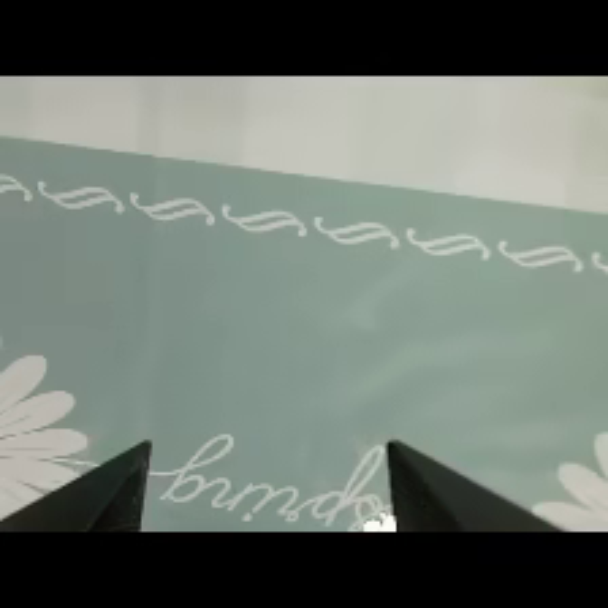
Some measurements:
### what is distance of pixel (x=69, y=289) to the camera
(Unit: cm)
26.3 cm.

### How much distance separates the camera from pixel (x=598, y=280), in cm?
25.3 cm.

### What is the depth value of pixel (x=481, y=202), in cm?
24.6 cm.

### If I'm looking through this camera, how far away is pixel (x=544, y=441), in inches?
10.6 in.

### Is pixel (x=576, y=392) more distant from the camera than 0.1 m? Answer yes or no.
Yes.

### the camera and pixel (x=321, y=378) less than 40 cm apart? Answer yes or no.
Yes.

